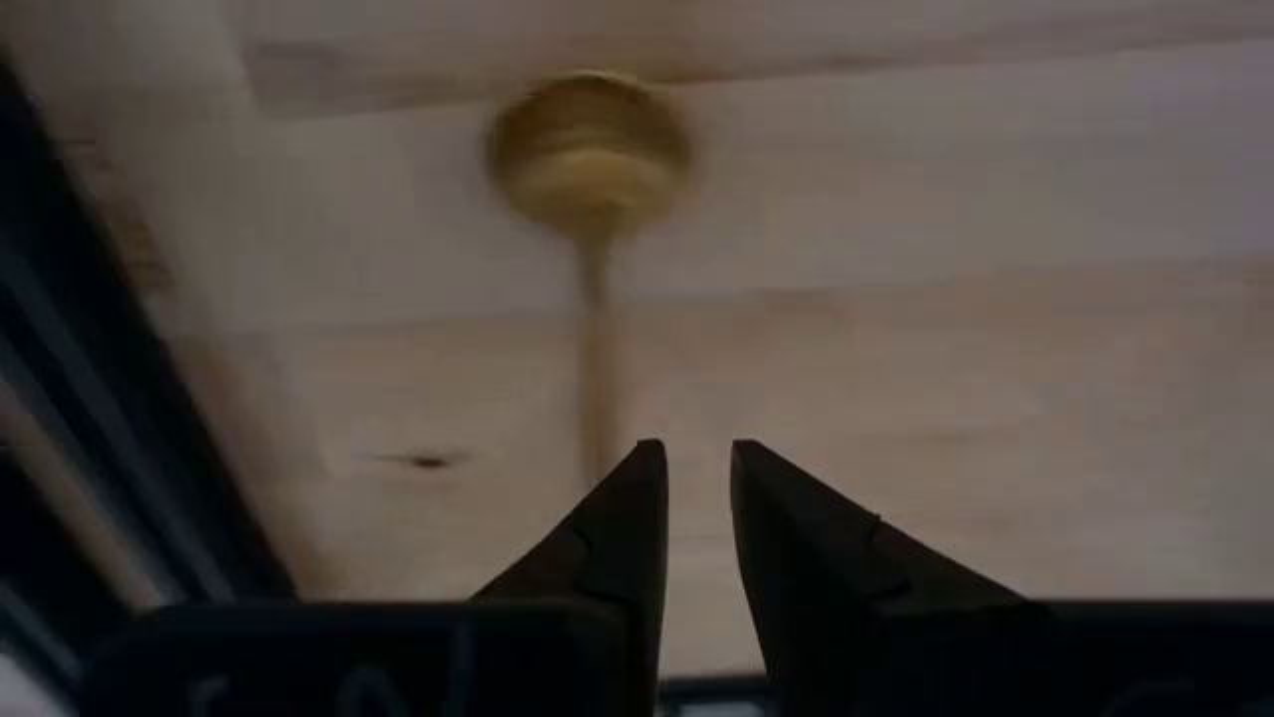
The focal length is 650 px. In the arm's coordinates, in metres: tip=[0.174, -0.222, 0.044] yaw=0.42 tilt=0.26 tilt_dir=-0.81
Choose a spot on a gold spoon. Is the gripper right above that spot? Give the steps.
Gold spoon: pixel (592, 160)
Spot straight below the gripper: (661, 302)
Offset right in the image ≈ -0.015 m
Offset up in the image ≈ 0.036 m
Image right, in the arm's axes = (cos(yaw), sin(yaw)) = (cos(0.42), sin(0.42)) = (0.913, 0.408)
Image up, in the arm's axes = (-sin(yaw), cos(yaw)) = (-0.408, 0.913)
Move = offset right · image right + offset up · image up = -0.015 · (0.913, 0.408) + 0.036 · (-0.408, 0.913) = (-0.028, 0.027) m
Target = tip + move = (0.174, -0.222) + (-0.028, 0.027) = (0.146, -0.195) m
Distance to move = √((-0.028)² + 0.027²) = 0.039 m
Lined up (within 0.02 m)? 0.039 ≥ 0.02, so no
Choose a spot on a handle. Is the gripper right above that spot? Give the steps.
Handle: pixel (596, 359)
Spot straight below the gripper: (661, 302)
Offset right in the image ≈ -0.017 m
Offset up in the image ≈ -0.018 m
Image right, in the arm's axes = (cos(yaw), sin(yaw)) = (cos(0.42), sin(0.42)) = (0.913, 0.408)
Image up, in the arm's axes = (-sin(yaw), cos(yaw)) = (-0.408, 0.913)
Move = offset right · image right + offset up · image up = -0.017 · (0.913, 0.408) + (-0.018) · (-0.408, 0.913) = (-0.008, -0.023) m
Target = tip + move = (0.174, -0.222) + (-0.008, -0.023) = (0.166, -0.245) m
Distance to move = √((-0.008)² + (-0.023)²) = 0.024 m
Lined up (within 0.02 m)? 0.024 ≥ 0.02, so no
